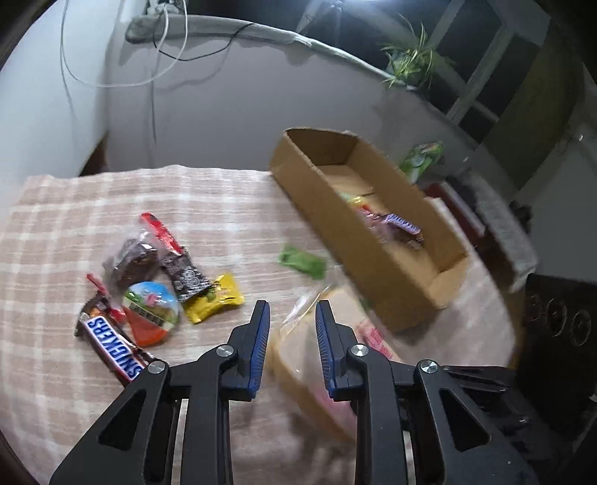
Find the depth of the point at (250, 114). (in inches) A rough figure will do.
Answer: Around 22in.
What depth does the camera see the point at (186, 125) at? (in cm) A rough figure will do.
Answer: 51cm.
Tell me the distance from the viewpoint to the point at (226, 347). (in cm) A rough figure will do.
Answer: Roughly 8cm.
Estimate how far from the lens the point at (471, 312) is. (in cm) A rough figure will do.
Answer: I'd estimate 27cm.
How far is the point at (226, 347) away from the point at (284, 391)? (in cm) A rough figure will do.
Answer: Straight line: 9cm.
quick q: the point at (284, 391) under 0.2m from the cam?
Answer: Yes.
